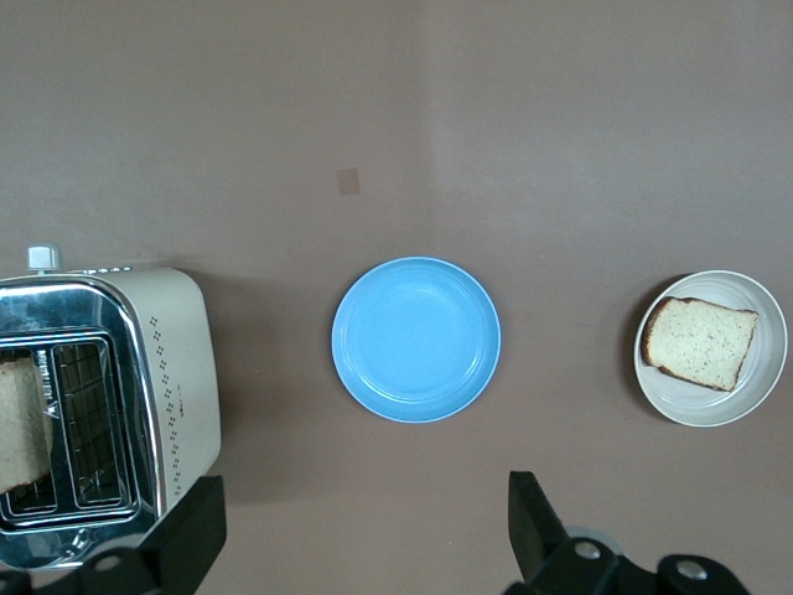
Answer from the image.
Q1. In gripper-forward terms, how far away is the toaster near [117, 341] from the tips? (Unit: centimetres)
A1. approx. 22.5 centimetres

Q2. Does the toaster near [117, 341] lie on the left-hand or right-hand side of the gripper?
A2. left

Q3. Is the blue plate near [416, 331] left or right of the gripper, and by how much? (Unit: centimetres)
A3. 2.9 centimetres right

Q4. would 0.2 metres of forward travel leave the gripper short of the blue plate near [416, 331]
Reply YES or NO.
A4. YES

